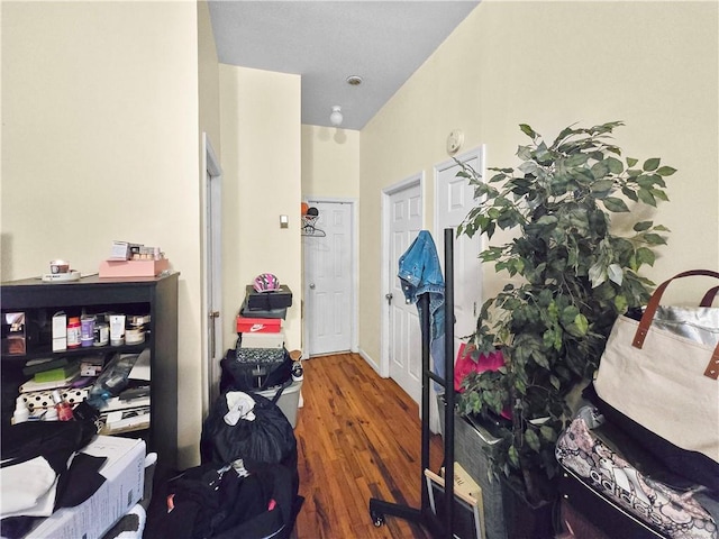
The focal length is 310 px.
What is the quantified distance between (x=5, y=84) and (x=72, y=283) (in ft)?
3.46

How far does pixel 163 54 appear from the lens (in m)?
1.53

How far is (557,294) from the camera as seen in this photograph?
3.43ft

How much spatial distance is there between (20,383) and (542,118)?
2548 mm

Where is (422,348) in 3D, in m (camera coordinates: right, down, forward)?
(0.29, 0.36, 1.38)

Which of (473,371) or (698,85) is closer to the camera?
(698,85)

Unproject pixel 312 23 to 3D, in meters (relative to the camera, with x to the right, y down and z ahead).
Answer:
(-0.31, -1.61, 2.00)

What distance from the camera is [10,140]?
1387 mm

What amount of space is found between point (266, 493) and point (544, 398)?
1.16m

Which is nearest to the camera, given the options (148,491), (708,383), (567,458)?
(708,383)

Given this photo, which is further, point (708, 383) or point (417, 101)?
point (417, 101)

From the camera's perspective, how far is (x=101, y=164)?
149cm

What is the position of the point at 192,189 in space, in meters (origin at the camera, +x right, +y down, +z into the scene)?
(-0.86, -0.41, 1.58)

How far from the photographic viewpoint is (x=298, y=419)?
2467 mm

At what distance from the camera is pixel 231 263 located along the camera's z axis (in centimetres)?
259

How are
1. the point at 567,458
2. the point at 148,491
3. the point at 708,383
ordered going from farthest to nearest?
the point at 148,491 > the point at 567,458 > the point at 708,383

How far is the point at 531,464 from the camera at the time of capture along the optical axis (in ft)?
3.75

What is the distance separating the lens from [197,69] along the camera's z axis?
1.56m

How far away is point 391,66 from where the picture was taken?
97.9 inches

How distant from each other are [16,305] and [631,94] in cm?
235

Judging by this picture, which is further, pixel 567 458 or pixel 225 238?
pixel 225 238

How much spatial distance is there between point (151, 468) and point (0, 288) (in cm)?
83

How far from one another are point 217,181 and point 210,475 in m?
1.91
